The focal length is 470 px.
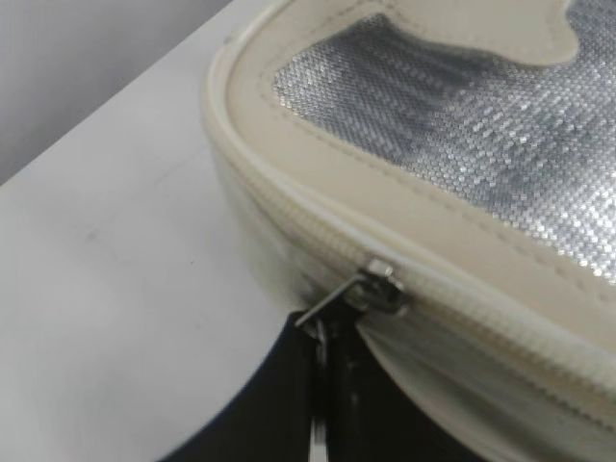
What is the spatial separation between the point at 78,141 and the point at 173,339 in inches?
6.19

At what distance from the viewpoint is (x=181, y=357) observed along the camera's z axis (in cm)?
20.3

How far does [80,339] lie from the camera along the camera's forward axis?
215mm

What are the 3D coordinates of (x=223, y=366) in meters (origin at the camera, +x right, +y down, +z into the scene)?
(-0.035, 0.063, 0.197)

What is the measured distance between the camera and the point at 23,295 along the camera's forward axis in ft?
0.769

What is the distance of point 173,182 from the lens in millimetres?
264

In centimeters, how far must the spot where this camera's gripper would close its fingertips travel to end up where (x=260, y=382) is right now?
3.8

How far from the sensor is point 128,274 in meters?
0.232

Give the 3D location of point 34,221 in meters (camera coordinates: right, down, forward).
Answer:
(-0.150, 0.004, 0.262)

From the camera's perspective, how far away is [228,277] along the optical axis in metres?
0.222

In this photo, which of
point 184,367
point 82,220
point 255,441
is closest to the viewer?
point 255,441

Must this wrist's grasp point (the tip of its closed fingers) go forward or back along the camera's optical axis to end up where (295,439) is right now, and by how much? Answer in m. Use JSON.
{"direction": "back", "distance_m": 0.053}

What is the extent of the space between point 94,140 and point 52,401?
0.158m

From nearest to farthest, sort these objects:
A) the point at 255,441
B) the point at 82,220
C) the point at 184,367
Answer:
the point at 255,441, the point at 184,367, the point at 82,220

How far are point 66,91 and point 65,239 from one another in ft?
0.524

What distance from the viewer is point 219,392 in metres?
0.191

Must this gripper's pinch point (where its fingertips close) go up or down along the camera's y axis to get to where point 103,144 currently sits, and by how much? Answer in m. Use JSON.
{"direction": "up", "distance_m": 0.075}

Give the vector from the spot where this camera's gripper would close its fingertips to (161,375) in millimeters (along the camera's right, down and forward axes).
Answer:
(-64, 35, 79)

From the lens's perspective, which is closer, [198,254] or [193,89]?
[198,254]

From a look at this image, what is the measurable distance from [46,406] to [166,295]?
0.212 feet

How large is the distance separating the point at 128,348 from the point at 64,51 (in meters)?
0.244

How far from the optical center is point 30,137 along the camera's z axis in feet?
1.144

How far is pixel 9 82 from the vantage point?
0.321 m

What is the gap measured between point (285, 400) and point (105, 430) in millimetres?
146

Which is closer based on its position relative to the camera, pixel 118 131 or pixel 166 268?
pixel 166 268

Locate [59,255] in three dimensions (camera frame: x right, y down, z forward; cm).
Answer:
(-12.8, 2.1, 24.5)
